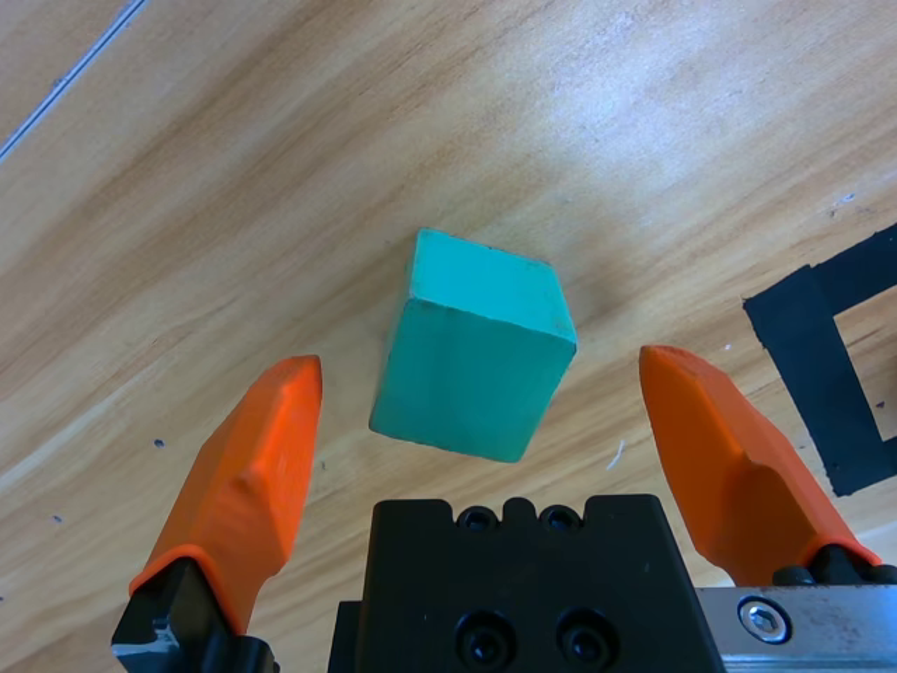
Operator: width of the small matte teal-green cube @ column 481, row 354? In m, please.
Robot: Around 0.040 m.
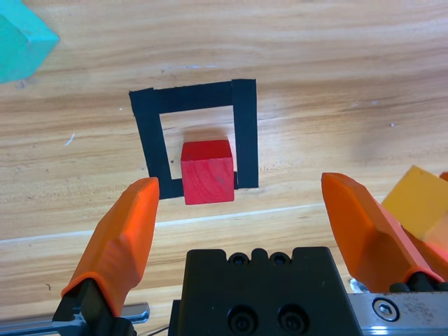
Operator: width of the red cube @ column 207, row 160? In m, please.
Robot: Around 0.038 m.
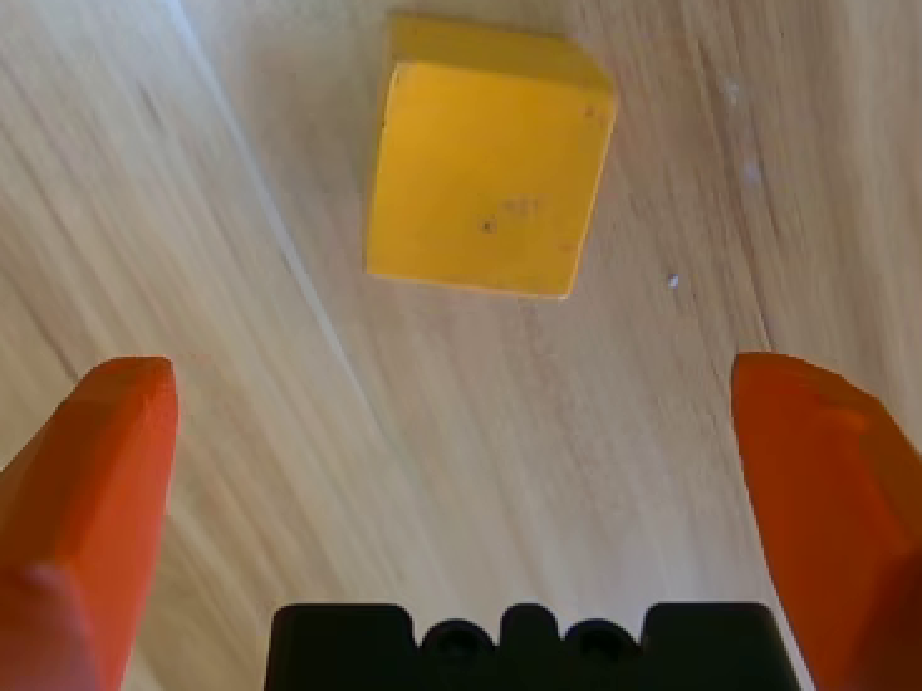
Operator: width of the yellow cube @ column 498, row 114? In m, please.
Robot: Around 0.039 m.
